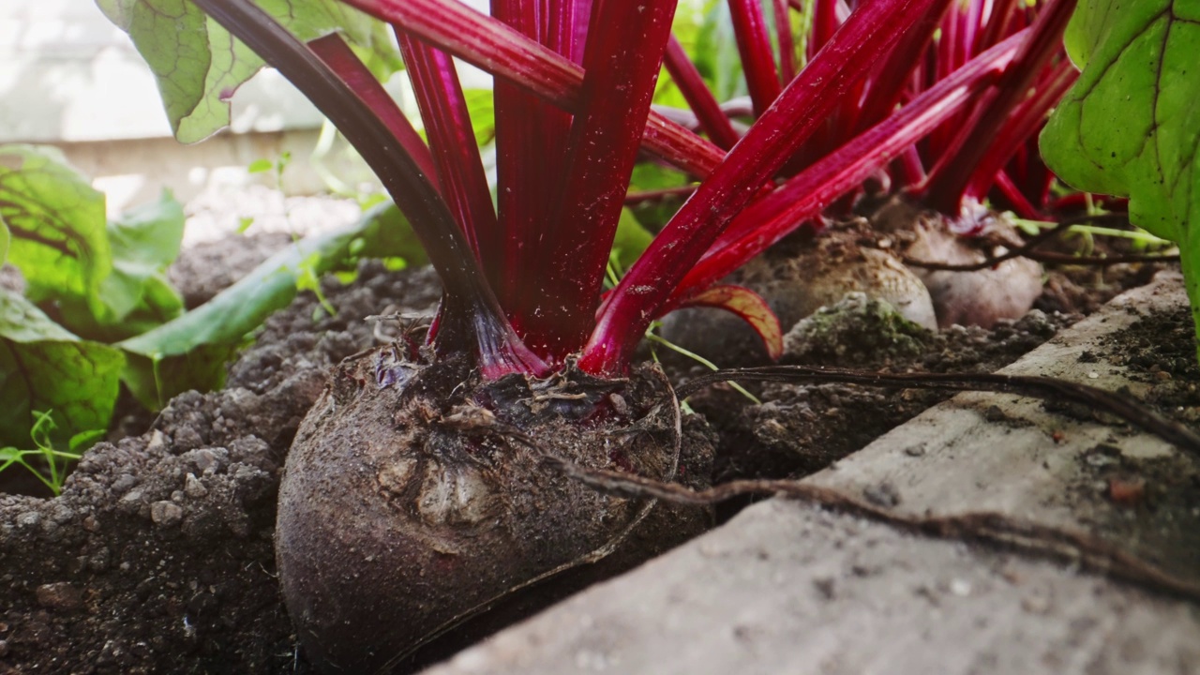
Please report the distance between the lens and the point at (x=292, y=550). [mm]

194 millimetres

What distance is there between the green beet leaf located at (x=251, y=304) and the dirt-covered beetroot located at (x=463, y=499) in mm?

157 millimetres

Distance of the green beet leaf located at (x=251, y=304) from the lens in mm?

308 millimetres

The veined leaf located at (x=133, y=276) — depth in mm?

335 millimetres

